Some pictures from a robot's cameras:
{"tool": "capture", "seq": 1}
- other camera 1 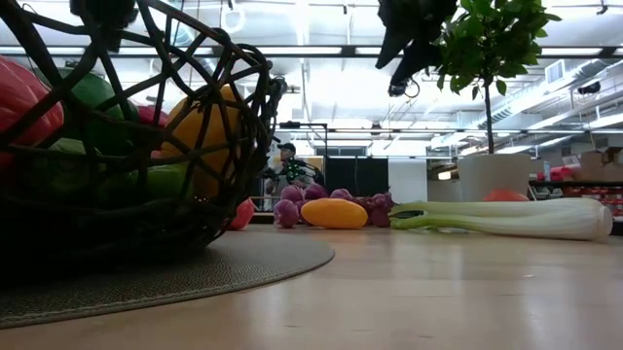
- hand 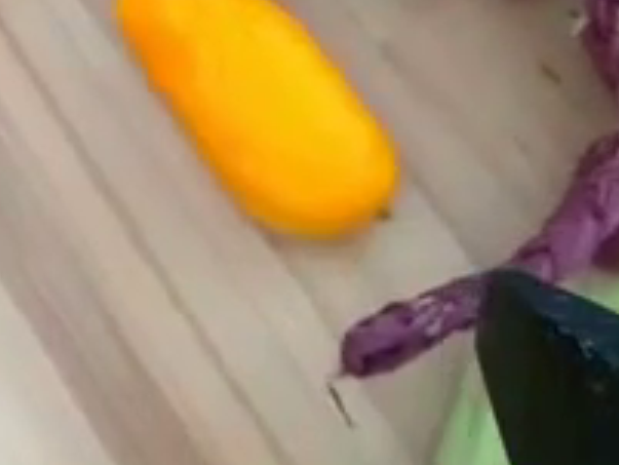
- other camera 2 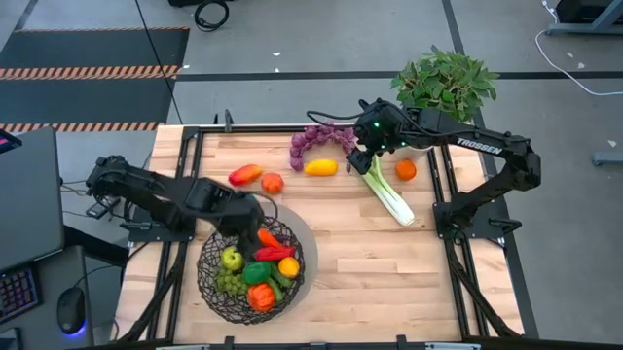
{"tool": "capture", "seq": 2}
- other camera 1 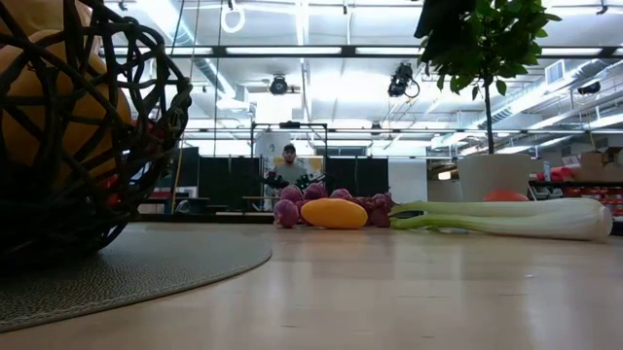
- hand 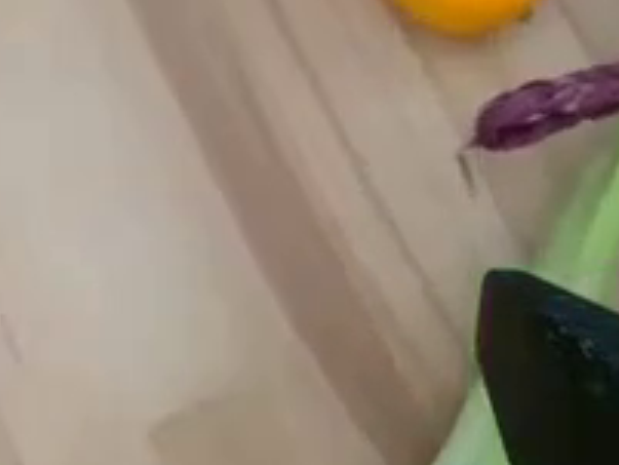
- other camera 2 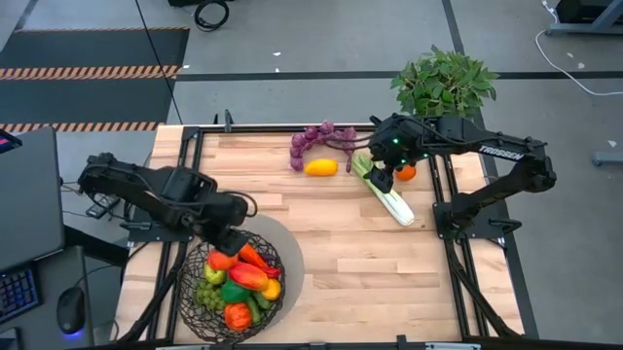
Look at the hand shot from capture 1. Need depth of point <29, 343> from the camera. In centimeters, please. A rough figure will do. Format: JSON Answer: {"value_cm": 36}
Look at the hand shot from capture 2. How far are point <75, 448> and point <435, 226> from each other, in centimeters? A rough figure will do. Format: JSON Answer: {"value_cm": 16}
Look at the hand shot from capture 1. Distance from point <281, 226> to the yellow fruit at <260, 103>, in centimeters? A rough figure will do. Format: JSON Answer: {"value_cm": 4}
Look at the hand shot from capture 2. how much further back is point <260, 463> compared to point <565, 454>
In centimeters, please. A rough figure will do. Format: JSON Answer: {"value_cm": 27}
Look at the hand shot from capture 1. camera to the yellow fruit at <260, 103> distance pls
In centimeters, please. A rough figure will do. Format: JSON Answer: {"value_cm": 33}
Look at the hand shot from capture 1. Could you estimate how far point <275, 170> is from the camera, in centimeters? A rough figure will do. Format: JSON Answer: {"value_cm": 33}
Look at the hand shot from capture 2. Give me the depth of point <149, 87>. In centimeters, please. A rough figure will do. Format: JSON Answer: {"value_cm": 38}
